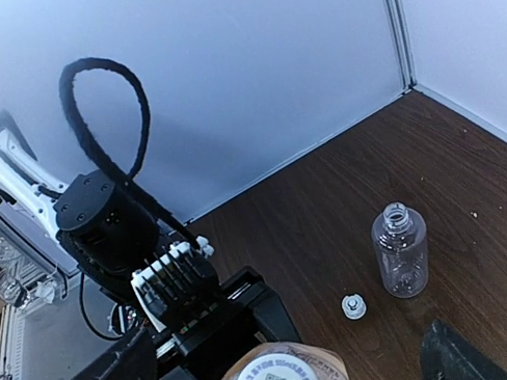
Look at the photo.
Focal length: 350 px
**If this picture were projected onto a translucent screen, which side would the bottle at 399,228 be on for someone watching from behind it: right or left?**
left

**Moving the bottle at 399,228 away from the photo's centre by pushing: which side is the pusher on, left or right?**
left

